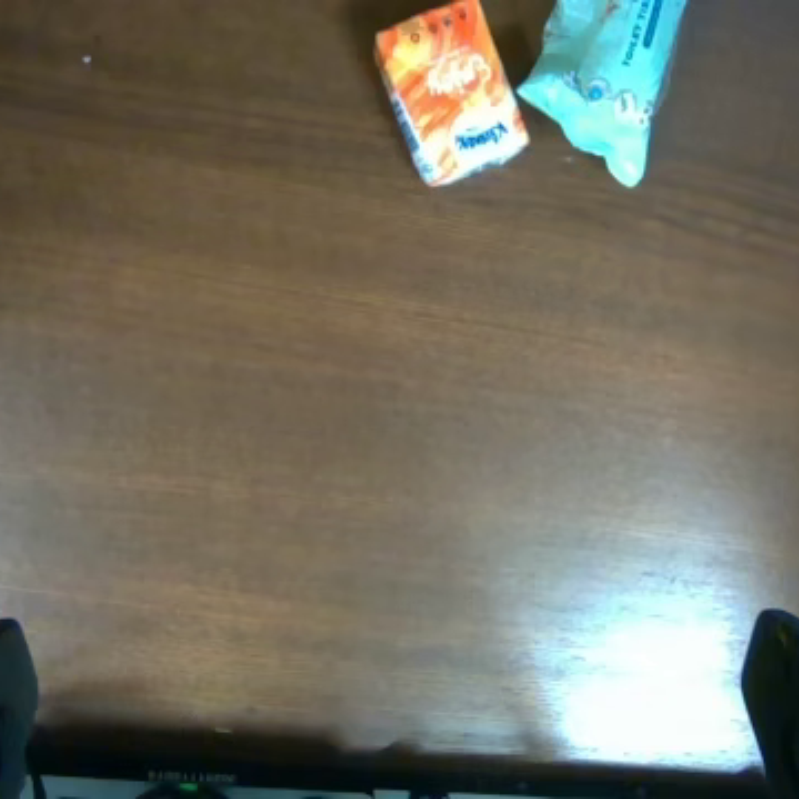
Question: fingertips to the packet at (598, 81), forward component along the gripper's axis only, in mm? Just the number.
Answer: 297

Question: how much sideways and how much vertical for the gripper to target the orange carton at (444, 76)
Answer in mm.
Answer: right 24 / up 60

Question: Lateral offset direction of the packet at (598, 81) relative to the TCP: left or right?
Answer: right

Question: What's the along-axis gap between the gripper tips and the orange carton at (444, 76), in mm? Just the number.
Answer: 304

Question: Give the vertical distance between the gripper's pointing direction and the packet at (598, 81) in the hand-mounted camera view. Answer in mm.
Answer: up 59

